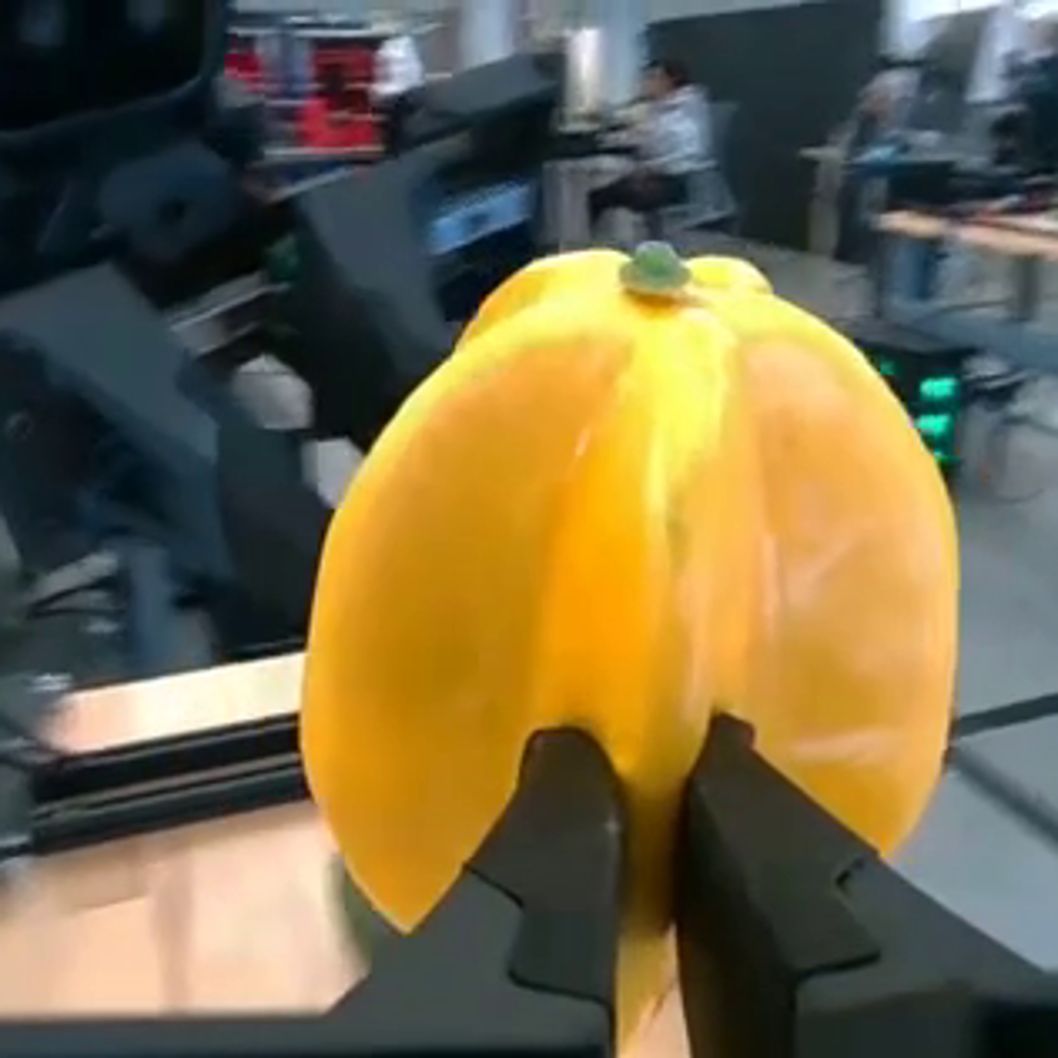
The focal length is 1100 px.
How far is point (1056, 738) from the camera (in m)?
2.220
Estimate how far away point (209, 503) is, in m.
0.197
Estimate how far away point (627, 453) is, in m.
0.098
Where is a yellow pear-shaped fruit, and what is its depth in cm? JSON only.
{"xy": [641, 550], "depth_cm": 9.6}
